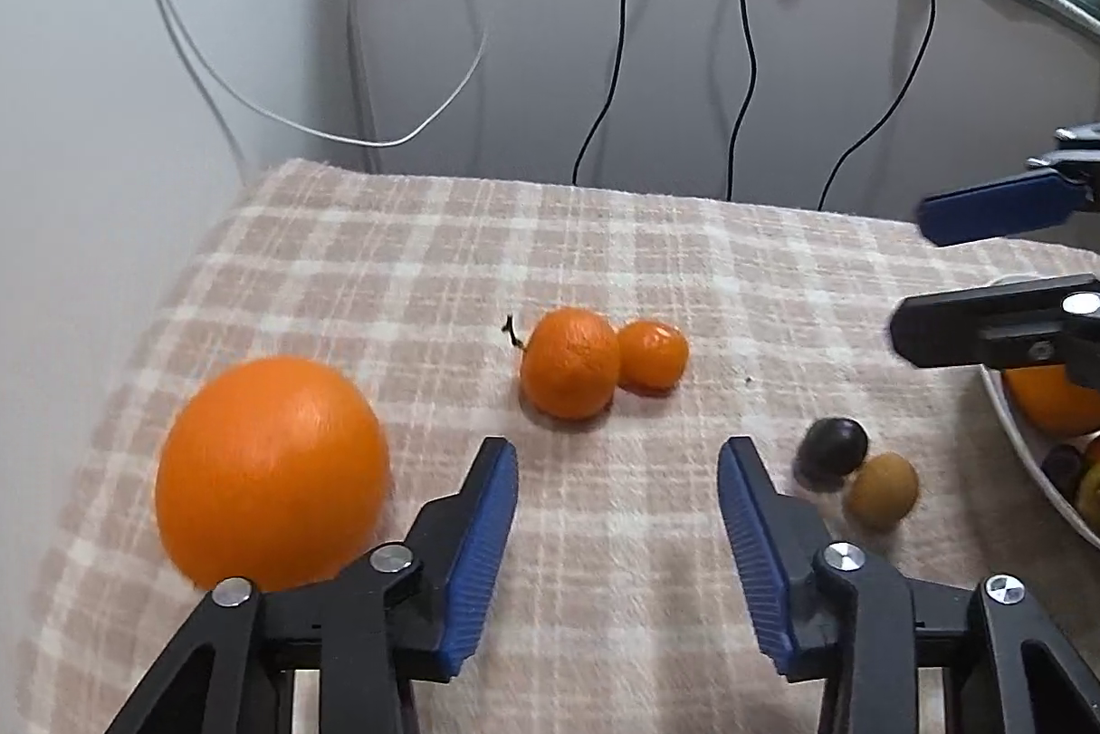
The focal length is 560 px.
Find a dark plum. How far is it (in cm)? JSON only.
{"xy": [830, 448], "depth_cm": 17.5}
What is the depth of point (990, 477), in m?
0.19
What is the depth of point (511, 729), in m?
0.11
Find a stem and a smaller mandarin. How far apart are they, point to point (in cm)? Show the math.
Stem: at (511, 331), depth ≈ 21.6 cm
Smaller mandarin: at (652, 354), depth ≈ 19.8 cm
Gap in the image plane ≈ 5.5 cm
Depth gap = 21.6 - 19.8 = 1.8 cm
Distance = sqrt(gap in the image plane^2 + depth gap^2) = sqrt(5.5^2 + 1.8^2) = 5.8 cm
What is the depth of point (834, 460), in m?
0.17
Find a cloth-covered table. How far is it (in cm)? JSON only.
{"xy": [629, 250], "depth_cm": 26.3}
